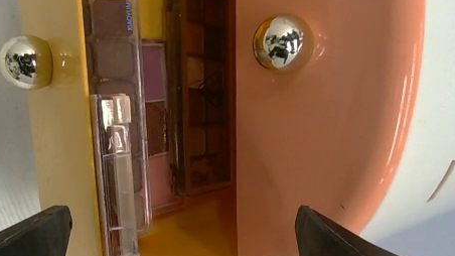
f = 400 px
| the shiny knob at (24,55) side-to-side offset from the gripper axis | left: 6.5 cm |
| end effector approach offset of the shiny knob at (24,55) | 5.6 cm |
